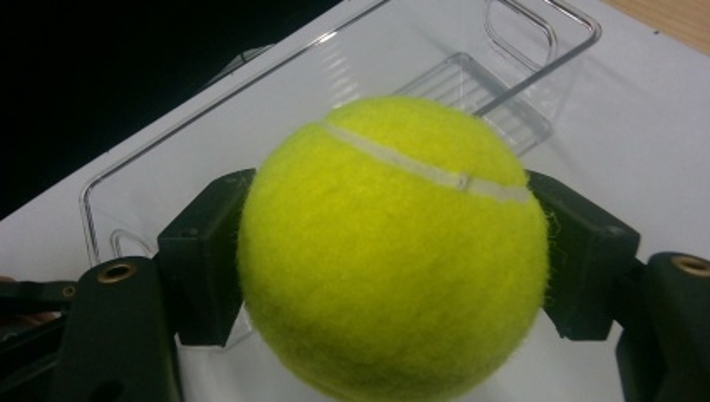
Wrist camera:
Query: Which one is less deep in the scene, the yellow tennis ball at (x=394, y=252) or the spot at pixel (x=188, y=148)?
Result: yellow tennis ball at (x=394, y=252)
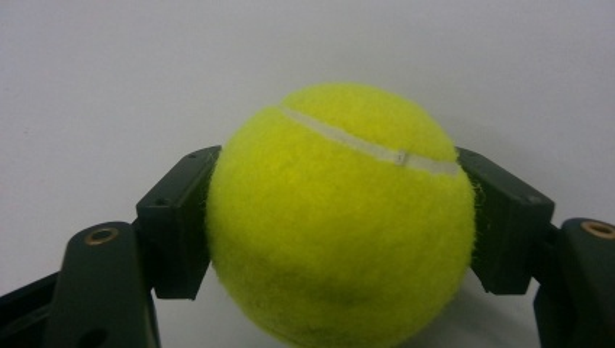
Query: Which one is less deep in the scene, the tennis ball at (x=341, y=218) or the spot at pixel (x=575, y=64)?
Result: tennis ball at (x=341, y=218)
